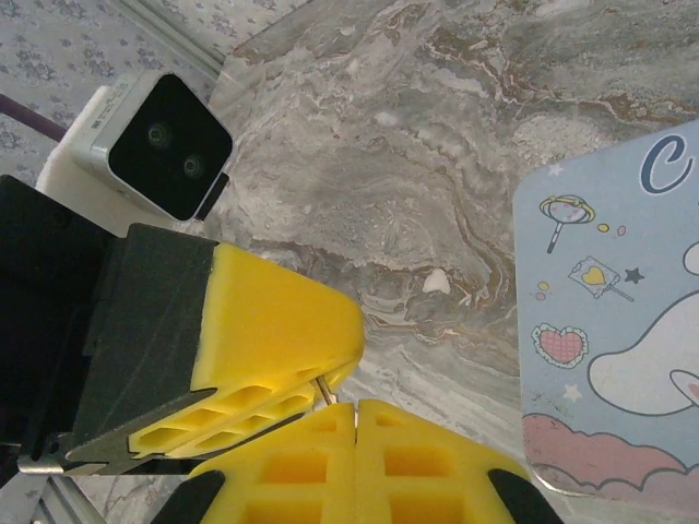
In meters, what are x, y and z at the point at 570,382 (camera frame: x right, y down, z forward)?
(0.078, 0.043, 0.150)

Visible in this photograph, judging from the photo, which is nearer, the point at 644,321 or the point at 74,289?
the point at 74,289

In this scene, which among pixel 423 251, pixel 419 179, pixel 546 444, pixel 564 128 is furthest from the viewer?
pixel 419 179

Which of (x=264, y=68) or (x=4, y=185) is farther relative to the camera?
(x=264, y=68)

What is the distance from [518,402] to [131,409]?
0.662ft

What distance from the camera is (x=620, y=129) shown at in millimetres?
246

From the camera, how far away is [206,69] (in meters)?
0.791

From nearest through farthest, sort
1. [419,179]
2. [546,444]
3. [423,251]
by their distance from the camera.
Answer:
[546,444] < [423,251] < [419,179]

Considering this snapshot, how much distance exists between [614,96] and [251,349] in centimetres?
27.1

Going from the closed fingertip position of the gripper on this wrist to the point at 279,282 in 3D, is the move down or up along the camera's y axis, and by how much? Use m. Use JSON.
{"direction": "up", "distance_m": 0.031}

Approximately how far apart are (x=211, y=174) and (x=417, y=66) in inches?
11.38

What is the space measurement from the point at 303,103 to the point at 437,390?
0.381 m

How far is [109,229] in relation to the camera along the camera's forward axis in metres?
0.148

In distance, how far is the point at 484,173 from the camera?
0.981ft

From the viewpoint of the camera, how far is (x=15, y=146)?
593 millimetres

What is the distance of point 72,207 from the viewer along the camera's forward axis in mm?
139

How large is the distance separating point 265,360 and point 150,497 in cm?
44.3

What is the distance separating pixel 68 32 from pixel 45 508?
2.276ft

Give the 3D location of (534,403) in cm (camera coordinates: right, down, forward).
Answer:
(6.7, 5.2, 15.5)

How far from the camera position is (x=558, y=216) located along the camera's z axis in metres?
0.174

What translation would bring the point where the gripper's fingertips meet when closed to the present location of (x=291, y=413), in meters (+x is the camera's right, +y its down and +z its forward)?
(-0.018, 0.007, 0.027)

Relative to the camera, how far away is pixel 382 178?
1.205 feet

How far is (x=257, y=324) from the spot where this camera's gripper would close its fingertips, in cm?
3.1

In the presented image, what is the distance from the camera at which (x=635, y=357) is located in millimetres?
140

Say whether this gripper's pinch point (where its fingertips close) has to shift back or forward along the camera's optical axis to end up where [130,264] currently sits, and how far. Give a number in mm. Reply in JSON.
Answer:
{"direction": "forward", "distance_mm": 18}

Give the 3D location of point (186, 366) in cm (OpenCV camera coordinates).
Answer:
(-3.5, 2.2, 9.0)

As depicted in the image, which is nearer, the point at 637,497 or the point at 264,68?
the point at 637,497
